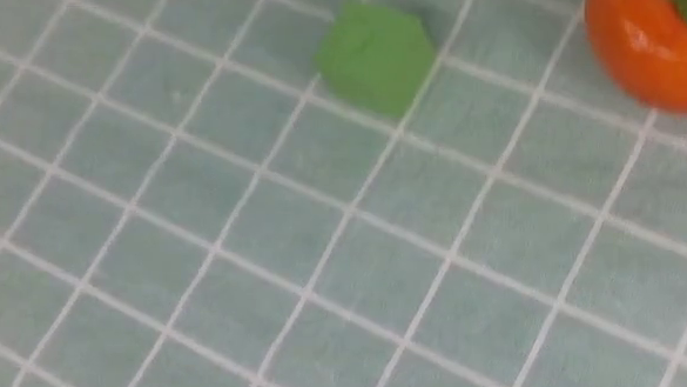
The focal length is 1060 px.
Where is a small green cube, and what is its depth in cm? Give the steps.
Pixel: (374, 59)
Edges: (327, 33), (423, 81)
Apparent span = √((423 − 327)² + (81 − 33)²) = 107 px
Real span ≈ 4.5 cm
Depth = focal length × real span ÷ apparent span = 1060 × 4.5 ÷ 107 = 44.6 cm
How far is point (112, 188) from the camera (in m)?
0.481
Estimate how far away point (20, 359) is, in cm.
45.8
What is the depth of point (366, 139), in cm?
45.8
